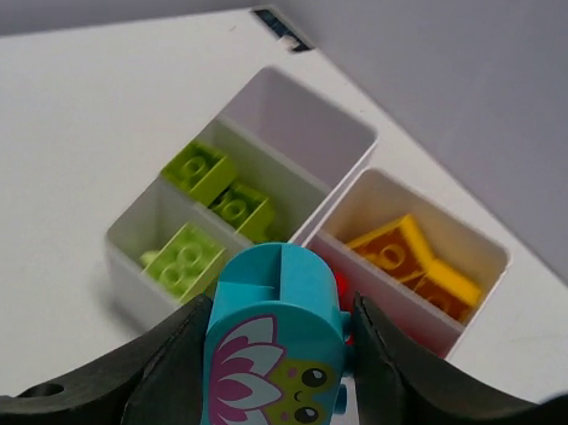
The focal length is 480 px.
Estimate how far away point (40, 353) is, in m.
0.301
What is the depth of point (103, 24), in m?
0.585
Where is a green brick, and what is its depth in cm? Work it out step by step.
Position in the image: (201, 169)
Endpoints: (177, 154), (225, 188)
Apparent size = sqrt((225 - 177)^2 + (188 - 154)^2) = 59 px
Physical size ≈ 3.7 cm
Depth = focal length * physical size / apparent size = 480 * 3.7 / 59 = 30.1 cm
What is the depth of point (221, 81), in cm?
52.4
